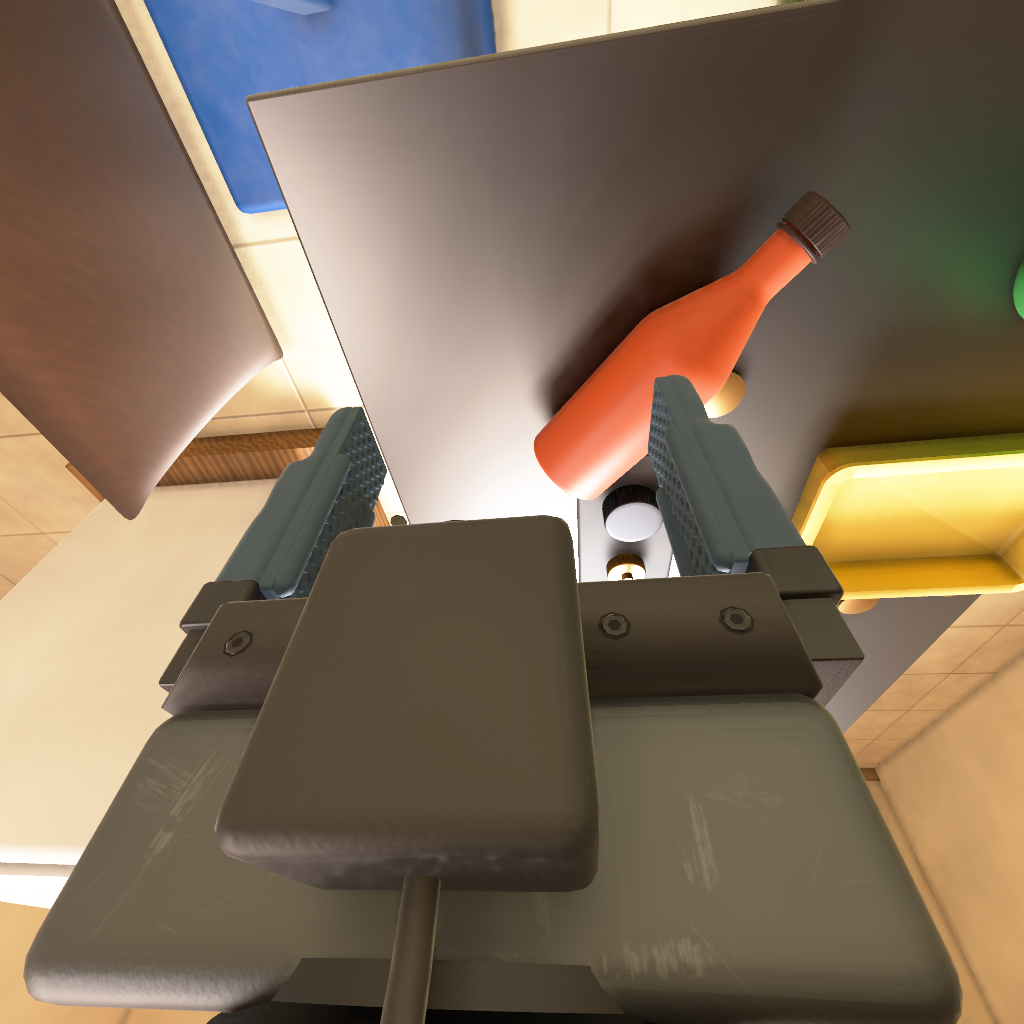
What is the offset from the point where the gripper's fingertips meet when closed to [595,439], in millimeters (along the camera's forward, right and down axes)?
(157, 59, -21)

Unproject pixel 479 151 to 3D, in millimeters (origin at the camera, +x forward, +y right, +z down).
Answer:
(259, -19, -206)

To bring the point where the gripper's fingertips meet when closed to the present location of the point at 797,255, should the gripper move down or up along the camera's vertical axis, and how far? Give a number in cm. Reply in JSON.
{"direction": "up", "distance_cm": 11.1}

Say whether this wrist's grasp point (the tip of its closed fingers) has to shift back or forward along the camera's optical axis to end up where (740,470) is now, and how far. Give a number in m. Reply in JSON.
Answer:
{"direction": "back", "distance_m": 0.051}

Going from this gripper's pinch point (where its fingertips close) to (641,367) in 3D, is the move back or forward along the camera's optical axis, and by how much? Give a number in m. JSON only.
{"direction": "forward", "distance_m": 0.128}

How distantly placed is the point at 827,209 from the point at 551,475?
0.697ft

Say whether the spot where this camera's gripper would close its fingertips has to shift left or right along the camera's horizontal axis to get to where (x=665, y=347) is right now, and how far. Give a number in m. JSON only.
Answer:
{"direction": "right", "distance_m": 0.094}

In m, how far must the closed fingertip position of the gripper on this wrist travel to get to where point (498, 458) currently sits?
0.26

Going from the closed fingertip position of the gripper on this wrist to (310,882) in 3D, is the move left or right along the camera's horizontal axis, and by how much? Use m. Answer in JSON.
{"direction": "left", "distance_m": 0.018}

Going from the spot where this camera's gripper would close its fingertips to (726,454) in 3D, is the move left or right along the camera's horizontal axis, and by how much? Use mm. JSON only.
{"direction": "right", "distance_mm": 53}

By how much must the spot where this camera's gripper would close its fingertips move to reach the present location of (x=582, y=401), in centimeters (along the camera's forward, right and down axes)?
(16.1, 5.0, -4.8)

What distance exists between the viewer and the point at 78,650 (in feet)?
3.16

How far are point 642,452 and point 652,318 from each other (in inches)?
3.44

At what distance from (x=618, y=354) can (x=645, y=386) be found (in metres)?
0.03

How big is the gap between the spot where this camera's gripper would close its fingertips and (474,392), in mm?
222

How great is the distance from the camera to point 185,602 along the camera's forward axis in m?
1.03

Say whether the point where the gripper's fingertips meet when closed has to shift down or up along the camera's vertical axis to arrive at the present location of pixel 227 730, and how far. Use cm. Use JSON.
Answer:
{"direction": "down", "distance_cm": 5.9}

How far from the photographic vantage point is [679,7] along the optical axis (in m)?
0.74

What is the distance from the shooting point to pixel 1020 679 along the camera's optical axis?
80.29 inches

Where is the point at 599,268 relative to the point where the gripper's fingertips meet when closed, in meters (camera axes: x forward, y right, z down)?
(0.143, 0.059, -0.131)
